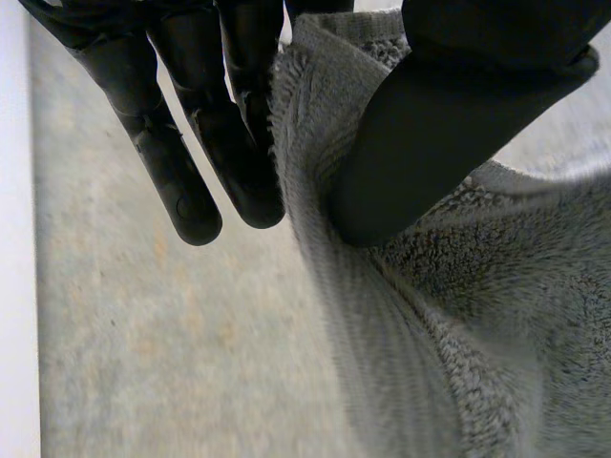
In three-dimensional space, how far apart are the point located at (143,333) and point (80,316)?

11.8 centimeters

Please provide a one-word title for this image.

Grasping

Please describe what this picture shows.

A black robotic hand holds a grey, textured cloth above a mottled, pale grey-beige surface.

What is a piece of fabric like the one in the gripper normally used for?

A thick, looped fabric of this kind is normally used for drying or wiping things.

